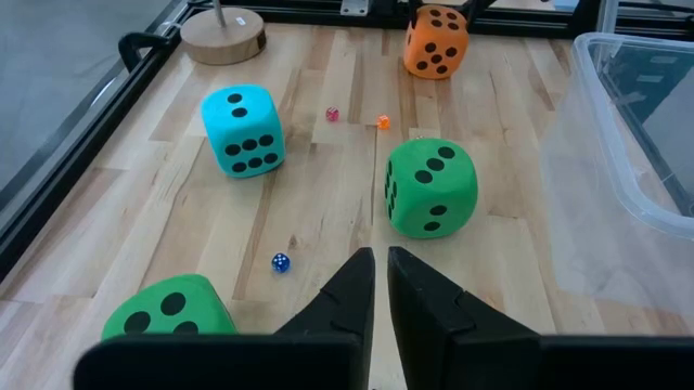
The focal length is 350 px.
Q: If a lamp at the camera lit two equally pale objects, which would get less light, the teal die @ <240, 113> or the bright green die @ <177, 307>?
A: the teal die
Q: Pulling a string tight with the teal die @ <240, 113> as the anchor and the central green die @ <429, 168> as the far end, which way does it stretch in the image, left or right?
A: right
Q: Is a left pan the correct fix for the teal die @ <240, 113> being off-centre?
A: yes
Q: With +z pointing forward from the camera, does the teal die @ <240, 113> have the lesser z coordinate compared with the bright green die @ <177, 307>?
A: no
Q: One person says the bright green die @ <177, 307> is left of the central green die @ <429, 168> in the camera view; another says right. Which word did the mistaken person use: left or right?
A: right
